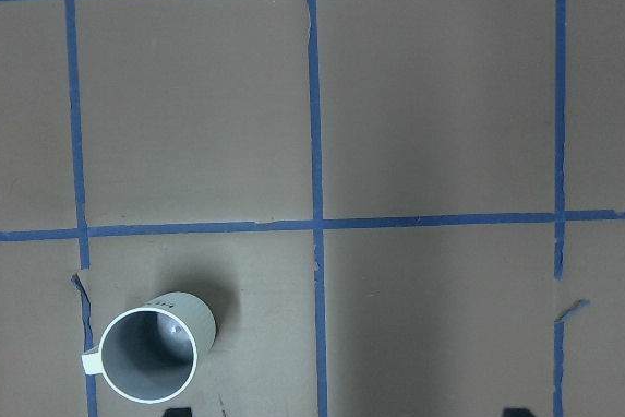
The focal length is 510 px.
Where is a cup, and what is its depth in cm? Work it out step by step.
Pixel: (149, 350)
Edges: (116, 391), (197, 298)
Size in the image = sqrt((197 - 116)^2 + (391 - 298)^2) = 123 px
Physical size: about 11.7 cm
Distance = focal length * physical size / size in the image = 510 * 11.7 / 123 = 48.5 cm
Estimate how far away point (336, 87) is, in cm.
49.8
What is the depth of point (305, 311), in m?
0.516
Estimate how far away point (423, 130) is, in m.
0.499
